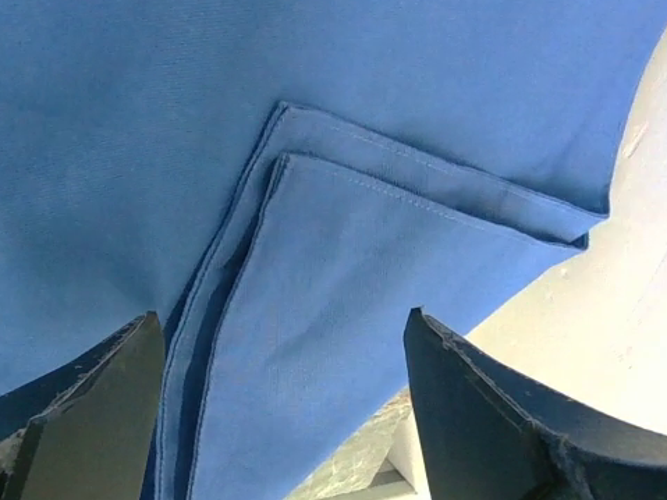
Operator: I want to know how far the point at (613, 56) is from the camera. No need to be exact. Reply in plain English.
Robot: About 236 mm from the camera.
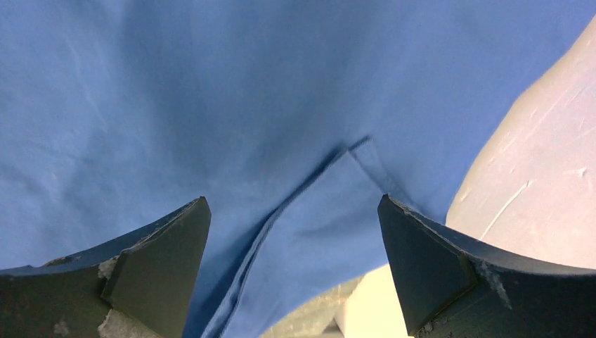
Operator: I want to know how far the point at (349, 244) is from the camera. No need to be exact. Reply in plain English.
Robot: About 246 mm from the camera.
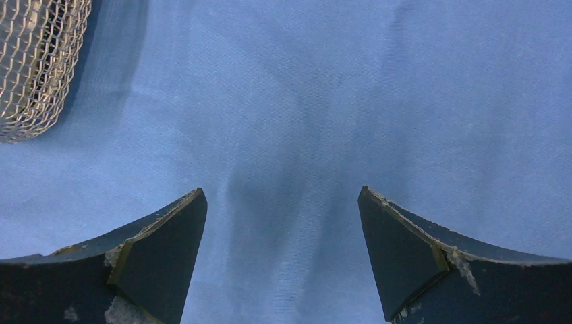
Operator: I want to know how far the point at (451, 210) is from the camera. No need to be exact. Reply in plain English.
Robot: About 175 mm from the camera.
